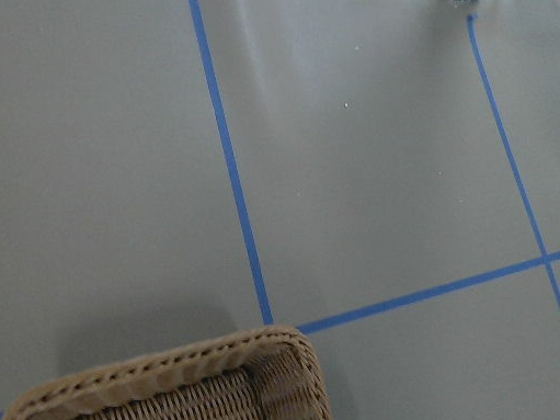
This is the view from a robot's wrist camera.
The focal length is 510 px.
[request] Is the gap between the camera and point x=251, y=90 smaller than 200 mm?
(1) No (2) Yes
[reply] (1)
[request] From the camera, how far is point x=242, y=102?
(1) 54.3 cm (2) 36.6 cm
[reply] (1)
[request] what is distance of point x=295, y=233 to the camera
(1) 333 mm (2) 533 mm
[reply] (2)
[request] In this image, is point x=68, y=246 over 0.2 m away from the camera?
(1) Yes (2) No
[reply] (1)
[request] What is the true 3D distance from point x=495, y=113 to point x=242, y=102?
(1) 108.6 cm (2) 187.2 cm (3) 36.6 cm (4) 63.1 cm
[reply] (3)
